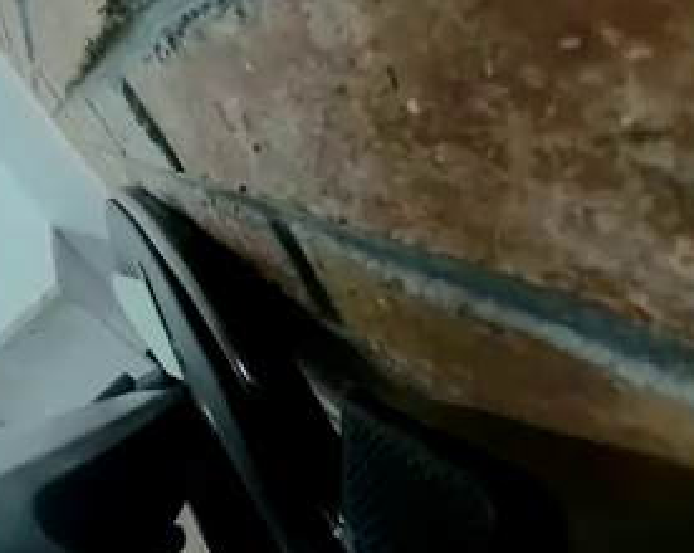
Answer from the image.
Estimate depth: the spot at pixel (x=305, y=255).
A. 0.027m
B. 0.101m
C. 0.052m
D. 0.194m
B

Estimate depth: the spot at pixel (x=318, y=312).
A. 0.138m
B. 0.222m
A

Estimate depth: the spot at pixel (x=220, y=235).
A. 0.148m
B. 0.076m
A

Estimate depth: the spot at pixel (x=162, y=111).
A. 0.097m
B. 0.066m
A

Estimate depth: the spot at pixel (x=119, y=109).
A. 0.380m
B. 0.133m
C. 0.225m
B

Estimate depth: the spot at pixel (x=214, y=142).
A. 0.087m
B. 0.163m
A

